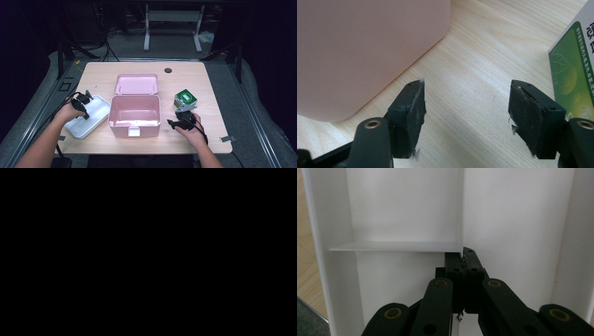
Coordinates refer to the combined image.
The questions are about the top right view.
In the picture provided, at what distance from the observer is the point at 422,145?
13.5 centimetres

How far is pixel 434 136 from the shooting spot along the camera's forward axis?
0.450 ft

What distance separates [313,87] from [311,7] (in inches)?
1.86

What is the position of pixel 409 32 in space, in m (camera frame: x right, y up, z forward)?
(-0.028, 0.040, 0.133)

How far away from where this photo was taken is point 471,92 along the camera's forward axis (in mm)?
153

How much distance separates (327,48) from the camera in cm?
9.3

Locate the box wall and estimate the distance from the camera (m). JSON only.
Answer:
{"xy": [359, 36], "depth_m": 0.103}

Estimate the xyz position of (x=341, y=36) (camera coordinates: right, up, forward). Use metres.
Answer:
(-0.056, 0.026, 0.095)

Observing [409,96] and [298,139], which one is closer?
[409,96]

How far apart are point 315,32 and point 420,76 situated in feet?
0.29

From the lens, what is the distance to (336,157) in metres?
0.06

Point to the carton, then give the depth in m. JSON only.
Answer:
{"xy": [588, 53], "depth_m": 0.112}

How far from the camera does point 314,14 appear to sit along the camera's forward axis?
7.8cm

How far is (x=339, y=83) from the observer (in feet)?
0.37

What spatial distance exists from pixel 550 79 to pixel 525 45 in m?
0.04

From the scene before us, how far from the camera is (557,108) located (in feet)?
0.22

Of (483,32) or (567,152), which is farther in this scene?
(483,32)

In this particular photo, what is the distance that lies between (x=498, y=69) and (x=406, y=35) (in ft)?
0.29

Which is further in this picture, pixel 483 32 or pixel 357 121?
pixel 483 32
